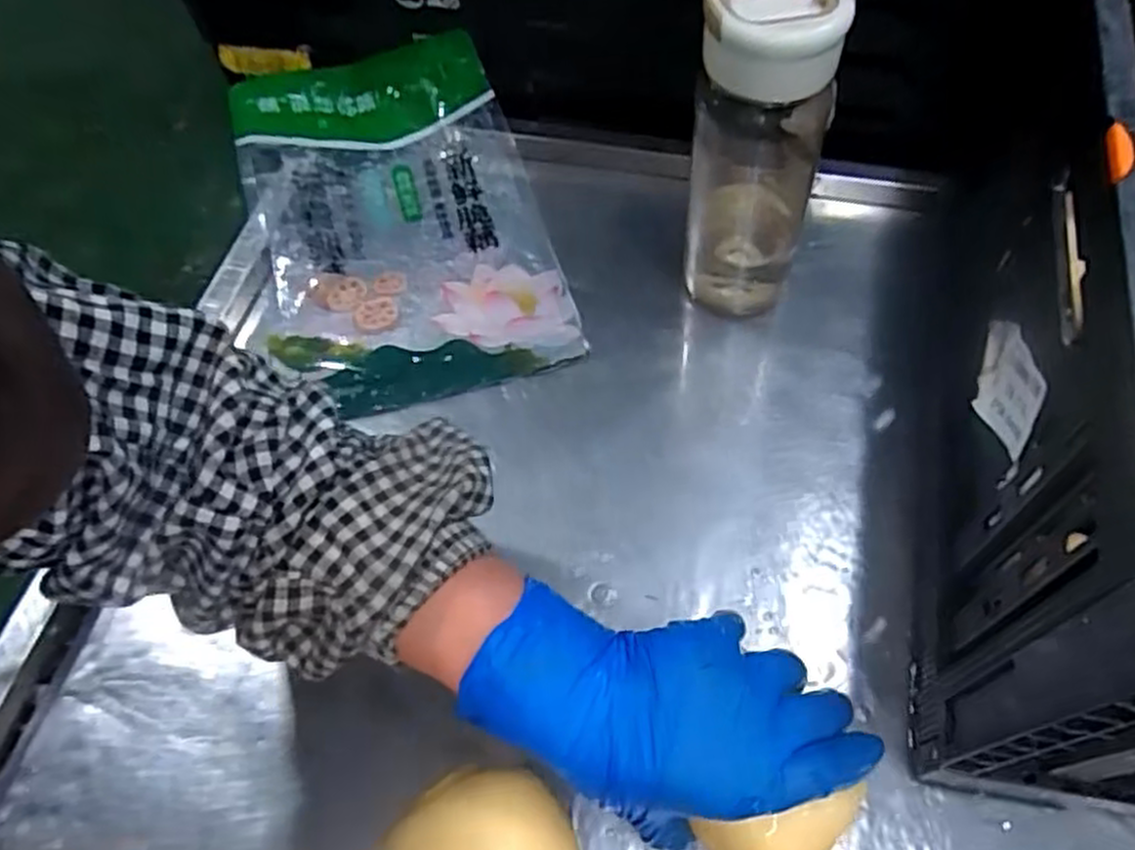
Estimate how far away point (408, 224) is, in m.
0.510
